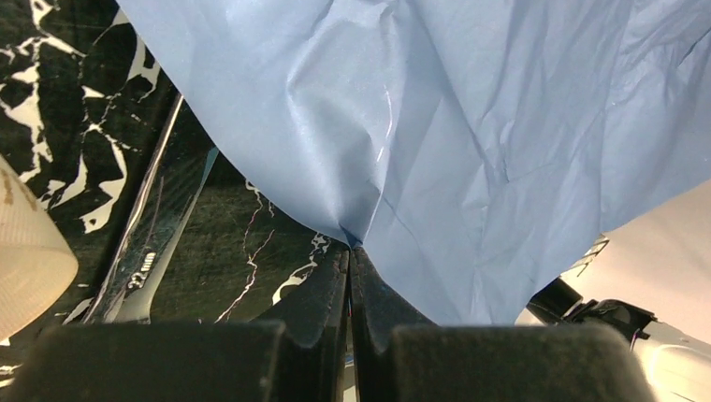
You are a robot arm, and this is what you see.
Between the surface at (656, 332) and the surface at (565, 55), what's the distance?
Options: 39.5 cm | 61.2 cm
39.5 cm
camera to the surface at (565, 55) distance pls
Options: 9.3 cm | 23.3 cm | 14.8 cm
23.3 cm
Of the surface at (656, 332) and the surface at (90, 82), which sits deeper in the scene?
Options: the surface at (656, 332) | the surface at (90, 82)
the surface at (656, 332)
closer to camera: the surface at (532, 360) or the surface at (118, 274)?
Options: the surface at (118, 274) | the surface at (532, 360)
the surface at (532, 360)
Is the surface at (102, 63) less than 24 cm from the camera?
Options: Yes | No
Yes
